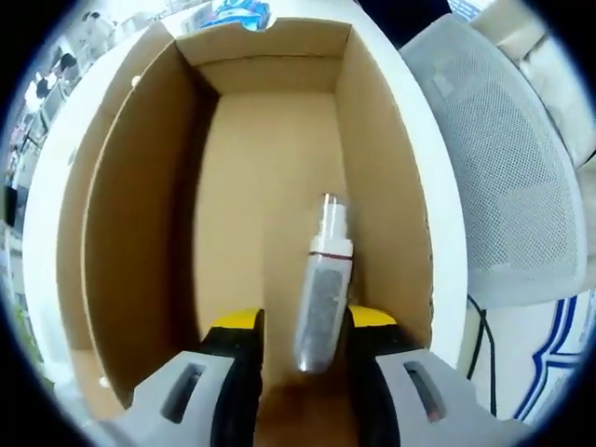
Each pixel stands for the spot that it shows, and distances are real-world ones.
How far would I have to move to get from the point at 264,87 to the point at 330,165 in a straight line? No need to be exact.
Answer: About 11 centimeters.
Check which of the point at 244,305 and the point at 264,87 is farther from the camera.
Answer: The point at 264,87.
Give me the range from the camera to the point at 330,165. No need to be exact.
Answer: About 16 centimeters.
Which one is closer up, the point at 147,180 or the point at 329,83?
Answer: The point at 147,180.
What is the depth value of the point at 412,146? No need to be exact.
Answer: About 7 centimeters.
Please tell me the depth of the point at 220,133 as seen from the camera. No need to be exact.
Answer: About 16 centimeters.
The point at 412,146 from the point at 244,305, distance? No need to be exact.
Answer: About 14 centimeters.
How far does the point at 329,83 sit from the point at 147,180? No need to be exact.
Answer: About 19 centimeters.
